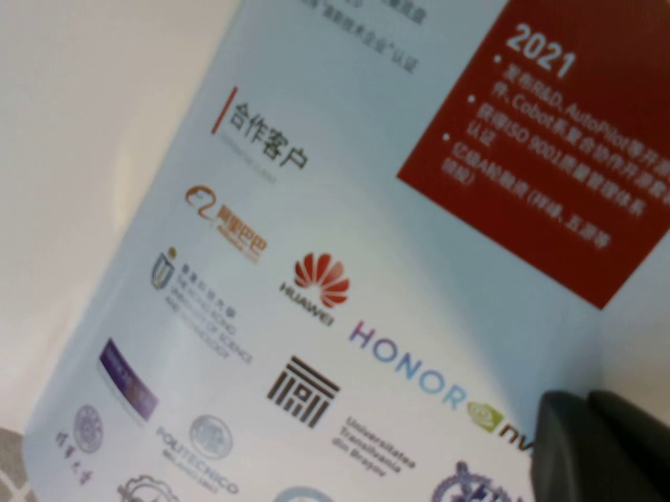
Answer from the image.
How far away does point 554,304 sit from the point where this was shot? (Unit: cm)
12.3 centimetres
how far away is point 74,146 from the camera in this shot
(Unit: cm)
17.1 centimetres
Find the depth of point 491,296. (Unit: cm)
12.7 centimetres
Roughly how far is point 491,296 from point 433,295 in the actual scene? (Unit: cm)
1.1 centimetres
